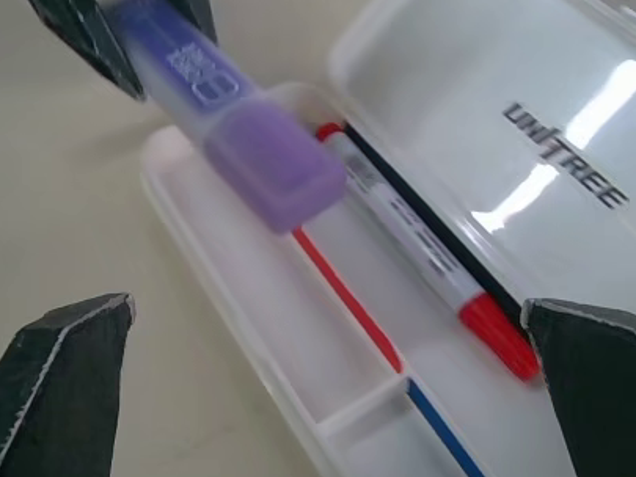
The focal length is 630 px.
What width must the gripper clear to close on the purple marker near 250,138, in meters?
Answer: 0.028m
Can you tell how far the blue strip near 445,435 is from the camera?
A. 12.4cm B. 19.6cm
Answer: B
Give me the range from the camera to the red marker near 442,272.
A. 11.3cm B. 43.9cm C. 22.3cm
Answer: C
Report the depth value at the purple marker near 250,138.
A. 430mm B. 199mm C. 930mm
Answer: B
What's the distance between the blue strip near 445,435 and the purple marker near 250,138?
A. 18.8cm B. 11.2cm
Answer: B
